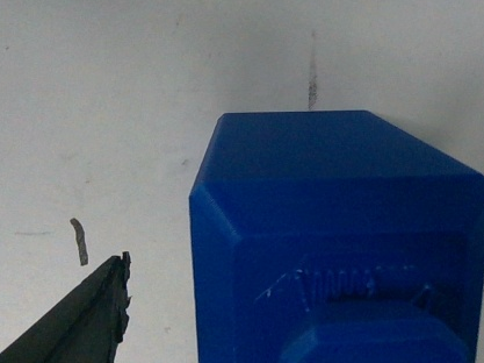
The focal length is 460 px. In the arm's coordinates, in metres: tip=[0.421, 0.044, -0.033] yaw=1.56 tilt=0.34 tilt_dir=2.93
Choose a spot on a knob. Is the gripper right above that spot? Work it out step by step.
Knob: at (376, 358)
Going straight down, the gripper lands at: (296, 258)
Error right in the picture ≈ 0.004 m
Error up in the picture ≈ 0.004 m
Picture right, in the arm's axes = (cos(yaw), sin(yaw)) = (cos(1.56), sin(1.56)) = (0.011, 1.000)
Picture up, in the arm's axes = (-sin(yaw), cos(yaw)) = (-1.000, 0.011)
Move = error right * picture right + error up * picture up = 0.004 * (0.011, 1.000) + 0.004 * (-1.000, 0.011) = (-0.004, 0.004) m
New position = tip + move = (0.421, 0.044) + (-0.004, 0.004) = (0.417, 0.048) m
Distance to move = sqrt((-0.004)^2 + 0.004^2) = 0.006 m
Lined up (within 0.02 m)? 0.006 < 0.02, so yes
